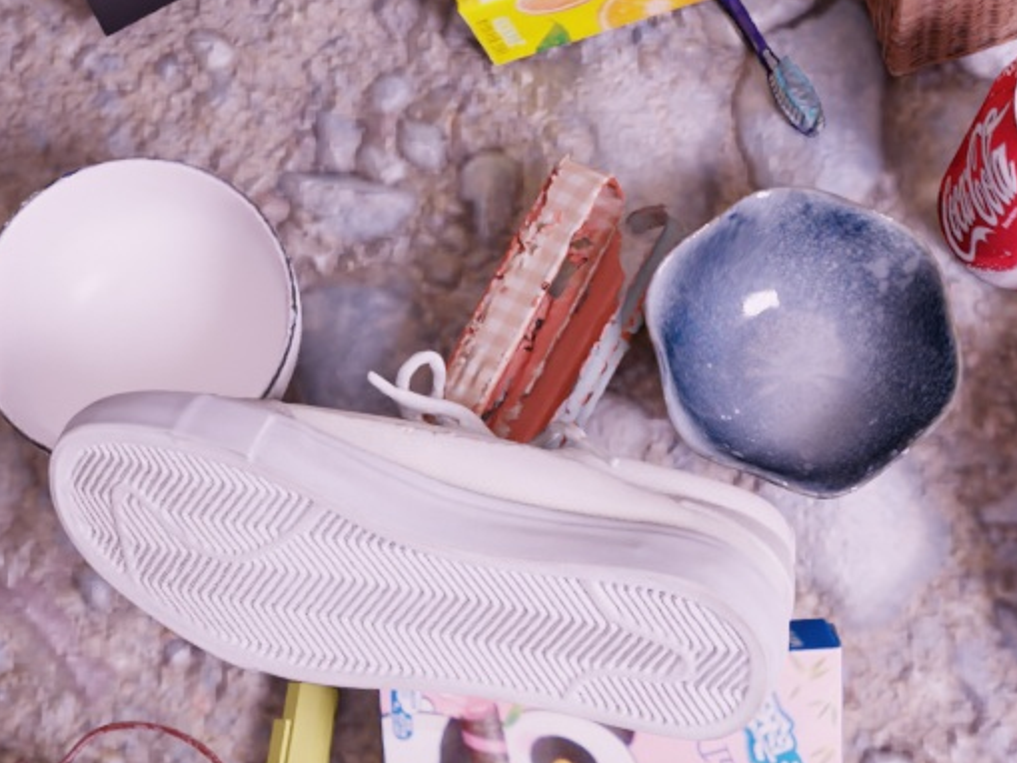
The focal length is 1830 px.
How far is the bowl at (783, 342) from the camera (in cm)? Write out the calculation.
Edges: (650, 340), (956, 340)
Real size parallel to the image plane ~ 10.9 cm
Size in pixels = 956 - 650 = 306 px
Distance = focal length * real size / size in pixels = 1830 * 10.9 / 306 = 65.2 cm
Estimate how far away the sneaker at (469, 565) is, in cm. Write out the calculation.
Edges: (51, 495), (794, 608)
Real size parallel to the image plane ~ 24.3 cm
Size in pixels = sqrt((794 - 51)**2 + (608 - 495)**2) = 752 px
Distance = focal length * real size / size in pixels = 1830 * 24.3 / 752 = 59.1 cm
